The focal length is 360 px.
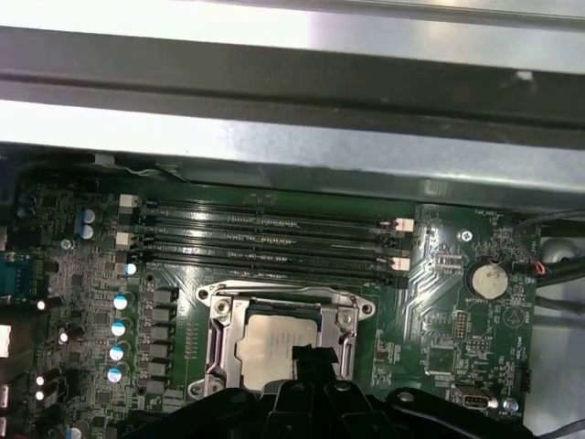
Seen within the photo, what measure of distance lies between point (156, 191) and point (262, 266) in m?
0.076

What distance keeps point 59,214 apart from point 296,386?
0.591 ft

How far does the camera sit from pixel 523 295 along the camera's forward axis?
20.9 cm

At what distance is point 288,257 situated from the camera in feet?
0.686

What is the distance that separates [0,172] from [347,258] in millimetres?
178

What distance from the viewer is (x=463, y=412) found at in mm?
100

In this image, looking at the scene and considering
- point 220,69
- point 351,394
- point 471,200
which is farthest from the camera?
point 471,200

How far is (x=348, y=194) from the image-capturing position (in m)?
0.206

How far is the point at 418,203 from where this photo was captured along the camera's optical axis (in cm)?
20.9

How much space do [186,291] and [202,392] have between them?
0.060 meters

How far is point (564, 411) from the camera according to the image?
0.223 meters

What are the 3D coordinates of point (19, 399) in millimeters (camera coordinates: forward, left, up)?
(207, 158, -101)

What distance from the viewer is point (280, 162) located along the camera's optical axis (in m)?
0.060

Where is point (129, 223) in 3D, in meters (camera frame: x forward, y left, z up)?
(0.196, 0.089, 0.000)

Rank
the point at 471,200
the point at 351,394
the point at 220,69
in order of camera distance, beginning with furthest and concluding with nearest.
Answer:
the point at 471,200, the point at 351,394, the point at 220,69

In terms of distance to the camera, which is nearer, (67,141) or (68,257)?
(67,141)

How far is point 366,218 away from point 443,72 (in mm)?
153

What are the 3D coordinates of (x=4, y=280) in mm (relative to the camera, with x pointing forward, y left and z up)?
(202, 163, -32)

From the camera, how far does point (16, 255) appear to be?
21.1cm

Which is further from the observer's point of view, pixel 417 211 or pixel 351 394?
pixel 417 211

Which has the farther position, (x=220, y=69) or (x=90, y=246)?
(x=90, y=246)

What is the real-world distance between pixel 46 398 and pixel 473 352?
248 millimetres

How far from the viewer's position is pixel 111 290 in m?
0.213
